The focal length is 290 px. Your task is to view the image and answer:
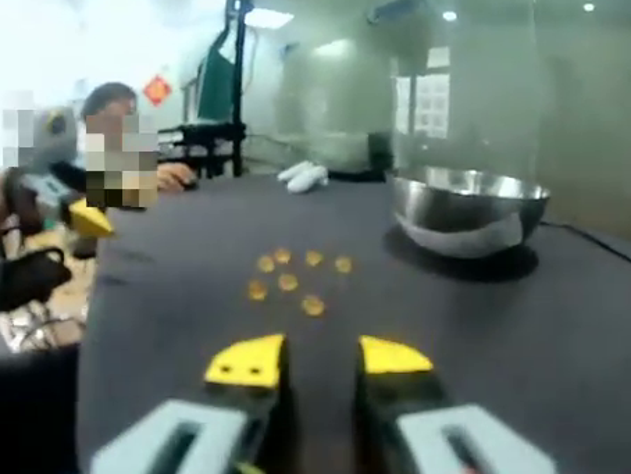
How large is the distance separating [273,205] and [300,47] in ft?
3.018

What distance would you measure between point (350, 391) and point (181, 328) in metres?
0.127

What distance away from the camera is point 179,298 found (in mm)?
231

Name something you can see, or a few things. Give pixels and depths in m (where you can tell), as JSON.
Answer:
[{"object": "green stand", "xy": [217, 96], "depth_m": 0.867}, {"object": "candies", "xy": [288, 281], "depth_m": 0.269}, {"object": "person", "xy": [116, 154]}, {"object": "bowl", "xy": [469, 210], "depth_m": 0.231}]

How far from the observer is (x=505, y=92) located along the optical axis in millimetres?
477

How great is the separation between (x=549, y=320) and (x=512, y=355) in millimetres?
70

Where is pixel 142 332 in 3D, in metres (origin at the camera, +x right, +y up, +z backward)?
(-0.126, -0.074, -0.180)

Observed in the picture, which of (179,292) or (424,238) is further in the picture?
(424,238)

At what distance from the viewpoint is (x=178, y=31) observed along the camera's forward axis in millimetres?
2724

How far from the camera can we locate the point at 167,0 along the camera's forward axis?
241.4 cm

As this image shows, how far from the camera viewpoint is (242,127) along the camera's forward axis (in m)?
0.986

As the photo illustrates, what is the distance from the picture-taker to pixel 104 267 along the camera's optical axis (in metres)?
0.265

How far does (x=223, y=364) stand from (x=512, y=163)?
654 mm

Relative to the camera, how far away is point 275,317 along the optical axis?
0.712 feet

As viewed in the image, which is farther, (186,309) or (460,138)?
(460,138)

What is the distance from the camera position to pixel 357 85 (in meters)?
0.859

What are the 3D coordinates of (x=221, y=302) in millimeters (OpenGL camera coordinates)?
(-78, -56, -232)

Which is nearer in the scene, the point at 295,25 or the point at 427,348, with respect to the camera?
the point at 427,348
